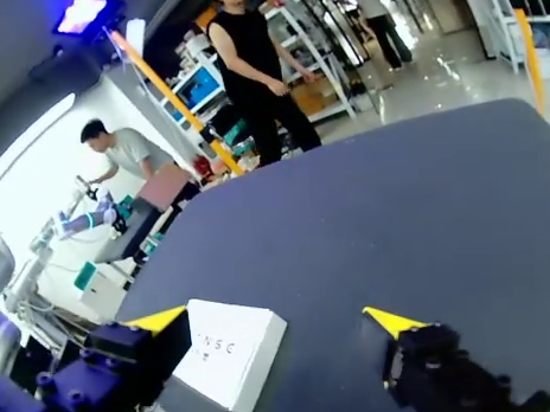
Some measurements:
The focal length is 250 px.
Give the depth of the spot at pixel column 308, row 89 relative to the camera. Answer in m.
Roughly 2.484 m

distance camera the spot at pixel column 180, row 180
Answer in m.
Roughly 1.578 m

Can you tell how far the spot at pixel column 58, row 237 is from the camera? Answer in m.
Roughly 0.969 m

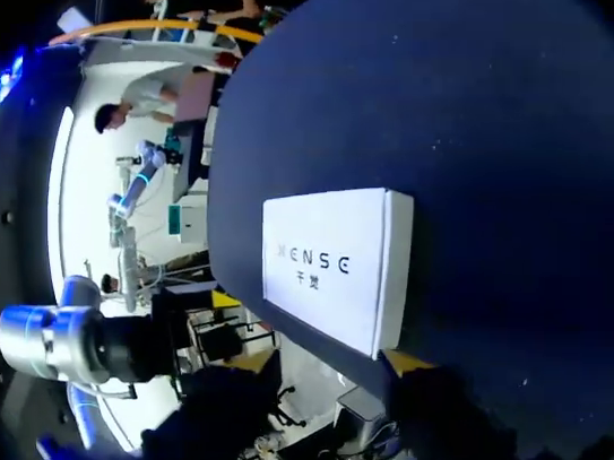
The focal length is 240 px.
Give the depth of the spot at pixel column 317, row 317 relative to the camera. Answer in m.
Roughly 0.238 m

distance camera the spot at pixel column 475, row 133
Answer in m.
Roughly 0.141 m

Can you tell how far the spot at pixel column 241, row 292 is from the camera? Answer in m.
Roughly 0.521 m

